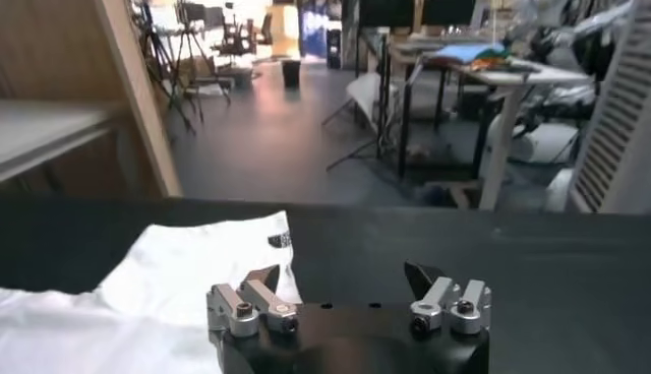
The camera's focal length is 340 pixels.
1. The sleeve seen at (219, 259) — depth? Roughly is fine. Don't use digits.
thirty-seven centimetres
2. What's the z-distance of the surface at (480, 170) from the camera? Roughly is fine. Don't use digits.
two hundred thirty-one centimetres
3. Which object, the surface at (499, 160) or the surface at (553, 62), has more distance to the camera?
the surface at (553, 62)
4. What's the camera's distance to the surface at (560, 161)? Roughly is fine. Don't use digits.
two hundred thirty-five centimetres
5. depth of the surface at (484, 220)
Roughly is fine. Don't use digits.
forty-three centimetres
